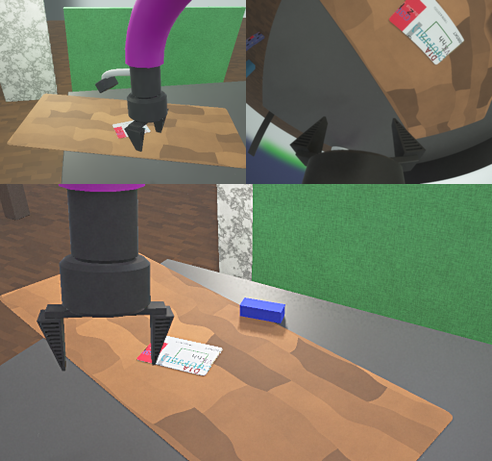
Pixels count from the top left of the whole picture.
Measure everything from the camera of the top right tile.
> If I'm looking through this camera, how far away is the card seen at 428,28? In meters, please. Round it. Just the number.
0.11
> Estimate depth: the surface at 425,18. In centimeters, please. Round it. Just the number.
10
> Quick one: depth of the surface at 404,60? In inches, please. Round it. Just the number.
6
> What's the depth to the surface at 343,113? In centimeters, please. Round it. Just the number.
24
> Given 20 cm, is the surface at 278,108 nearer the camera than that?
no
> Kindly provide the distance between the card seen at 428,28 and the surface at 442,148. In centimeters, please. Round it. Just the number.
44
